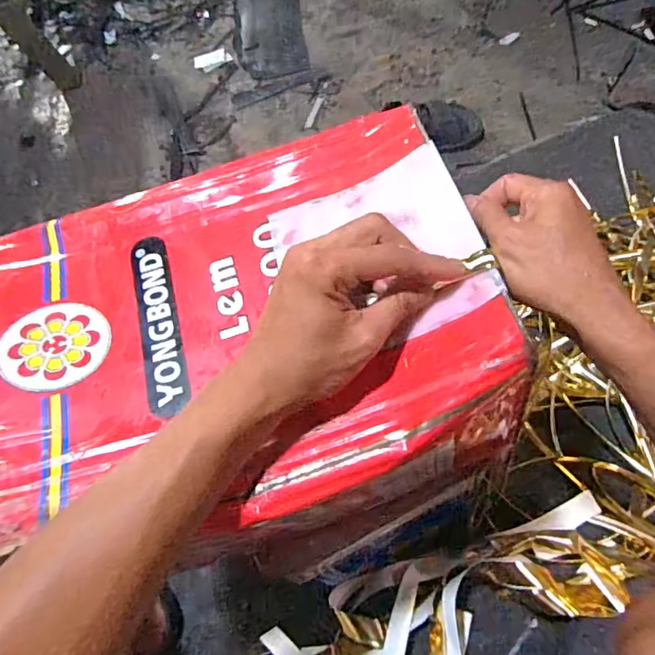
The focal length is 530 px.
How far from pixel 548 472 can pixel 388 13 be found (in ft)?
3.558

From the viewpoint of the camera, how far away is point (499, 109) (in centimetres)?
101.9

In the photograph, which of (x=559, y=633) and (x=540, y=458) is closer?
(x=559, y=633)

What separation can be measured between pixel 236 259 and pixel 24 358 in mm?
148

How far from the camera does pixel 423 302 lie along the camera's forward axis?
0.321m

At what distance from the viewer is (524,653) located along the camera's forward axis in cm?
62.2

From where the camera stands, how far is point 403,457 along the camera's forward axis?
310 mm

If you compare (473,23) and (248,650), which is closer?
(248,650)

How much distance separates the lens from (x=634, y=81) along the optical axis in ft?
3.172

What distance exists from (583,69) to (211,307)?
1024 millimetres

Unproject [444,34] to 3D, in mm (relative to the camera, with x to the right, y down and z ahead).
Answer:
(270, -670, 1151)

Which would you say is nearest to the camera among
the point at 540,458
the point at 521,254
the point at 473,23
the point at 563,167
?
the point at 521,254

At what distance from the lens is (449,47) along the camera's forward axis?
1.132m

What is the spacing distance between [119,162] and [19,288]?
2.712 ft

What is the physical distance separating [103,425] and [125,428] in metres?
0.014

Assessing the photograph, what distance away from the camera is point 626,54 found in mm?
1001

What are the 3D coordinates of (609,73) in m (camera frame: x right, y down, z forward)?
(0.572, -0.517, 0.990)

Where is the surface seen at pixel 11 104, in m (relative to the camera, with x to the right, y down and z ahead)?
(-0.699, -0.504, 1.253)

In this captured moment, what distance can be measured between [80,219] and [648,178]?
0.858m

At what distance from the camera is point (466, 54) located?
1108mm

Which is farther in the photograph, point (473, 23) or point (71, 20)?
point (71, 20)

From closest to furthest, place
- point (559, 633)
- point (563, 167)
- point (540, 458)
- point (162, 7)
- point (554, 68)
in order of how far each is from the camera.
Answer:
point (559, 633)
point (540, 458)
point (563, 167)
point (554, 68)
point (162, 7)

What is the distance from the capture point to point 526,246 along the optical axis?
0.303 meters
